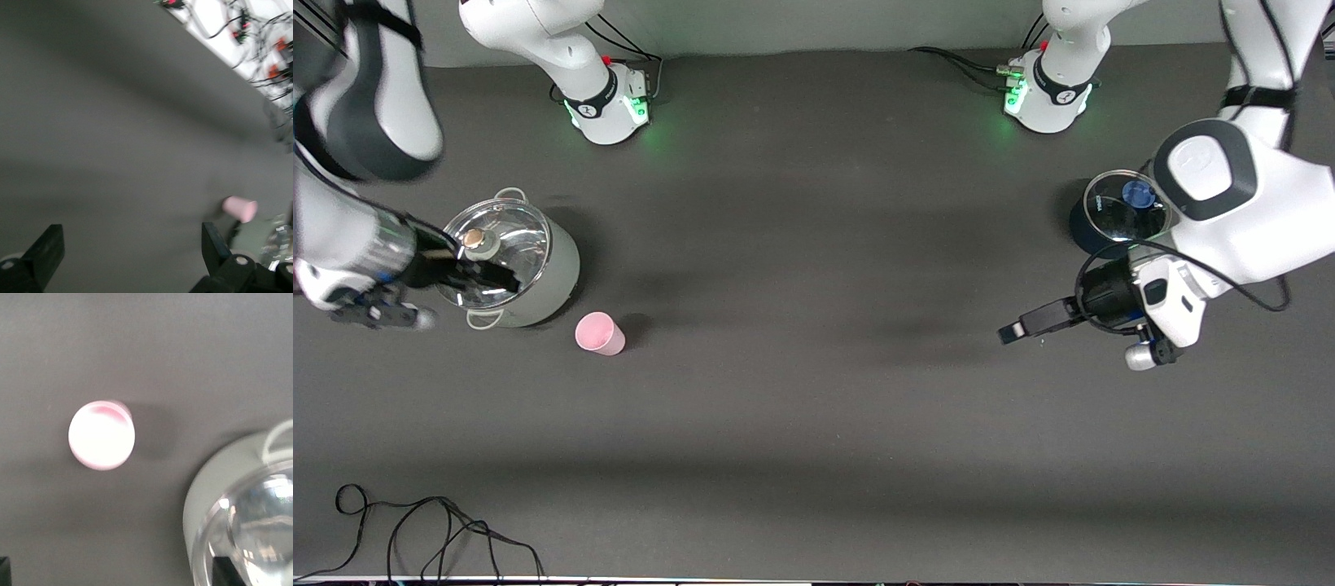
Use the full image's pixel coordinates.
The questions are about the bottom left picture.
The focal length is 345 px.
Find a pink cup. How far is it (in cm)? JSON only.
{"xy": [101, 434], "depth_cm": 42.8}
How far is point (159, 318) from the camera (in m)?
0.436
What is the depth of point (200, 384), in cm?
45.2
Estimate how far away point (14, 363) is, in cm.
46.8
